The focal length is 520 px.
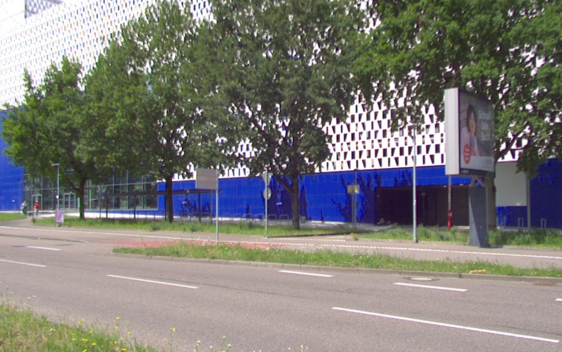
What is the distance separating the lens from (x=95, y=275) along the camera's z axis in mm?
11870

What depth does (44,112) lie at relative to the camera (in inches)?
1786

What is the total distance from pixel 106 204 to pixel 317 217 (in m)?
21.5

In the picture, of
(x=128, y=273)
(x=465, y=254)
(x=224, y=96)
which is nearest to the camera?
(x=128, y=273)

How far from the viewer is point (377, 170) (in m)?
42.9

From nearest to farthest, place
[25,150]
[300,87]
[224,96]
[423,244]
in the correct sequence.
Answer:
[423,244], [300,87], [224,96], [25,150]

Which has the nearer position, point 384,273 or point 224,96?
point 384,273

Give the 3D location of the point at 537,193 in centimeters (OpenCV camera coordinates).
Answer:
(1746, 117, 3614)

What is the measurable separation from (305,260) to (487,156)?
9.39 meters

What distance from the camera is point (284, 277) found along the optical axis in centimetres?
1155

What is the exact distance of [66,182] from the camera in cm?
4602

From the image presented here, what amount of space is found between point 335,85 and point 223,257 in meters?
14.5

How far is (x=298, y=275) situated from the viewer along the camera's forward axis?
12.0 metres

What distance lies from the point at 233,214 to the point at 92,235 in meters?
22.4

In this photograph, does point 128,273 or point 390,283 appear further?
point 128,273

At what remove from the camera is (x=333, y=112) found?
27.3m

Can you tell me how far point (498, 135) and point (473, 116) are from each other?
315 centimetres

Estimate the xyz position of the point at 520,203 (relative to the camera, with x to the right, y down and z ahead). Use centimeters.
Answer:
(1371, 154, 3032)

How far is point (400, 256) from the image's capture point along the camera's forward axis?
52.7 feet

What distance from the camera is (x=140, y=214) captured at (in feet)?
196

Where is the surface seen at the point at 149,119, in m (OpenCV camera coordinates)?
(-10.03, -4.16, 39.44)

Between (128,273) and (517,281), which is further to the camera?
(128,273)

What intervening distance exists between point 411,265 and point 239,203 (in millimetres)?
38736
